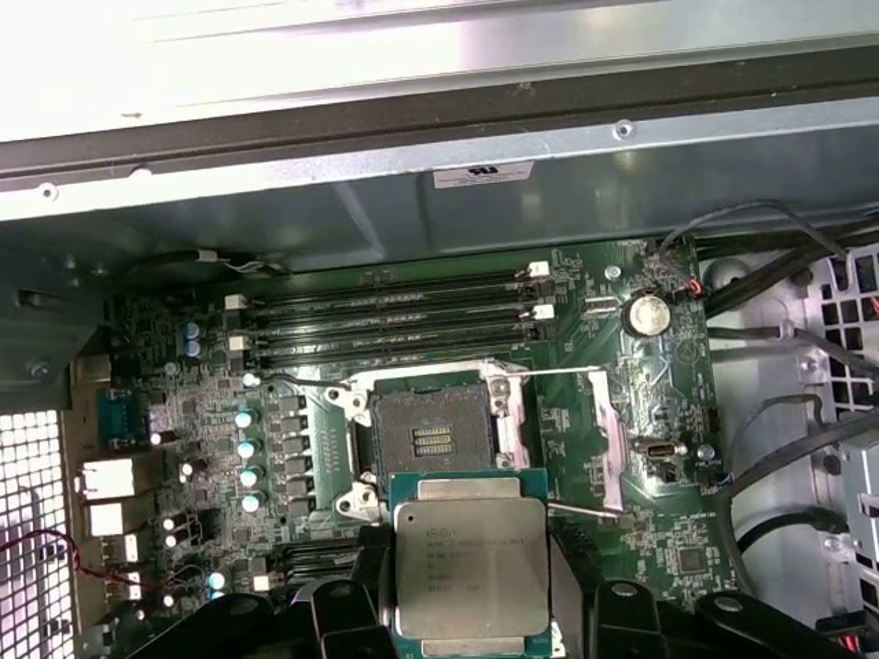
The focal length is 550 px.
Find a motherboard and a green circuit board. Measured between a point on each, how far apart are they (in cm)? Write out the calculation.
Motherboard: pixel (284, 394), depth: about 27.4 cm
Green circuit board: pixel (339, 323), depth: about 27.5 cm
Difference across the image: about 4.5 cm
Depth difference = 27.5 - 27.4 = 0.1 cm
Distance = sqrt(difference across the image^2 + depth difference^2) = sqrt(4.5^2 + 0.1^2) = 4.5 cm
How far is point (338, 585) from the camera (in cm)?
11.0
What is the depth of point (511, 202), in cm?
19.5
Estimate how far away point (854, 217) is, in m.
0.27
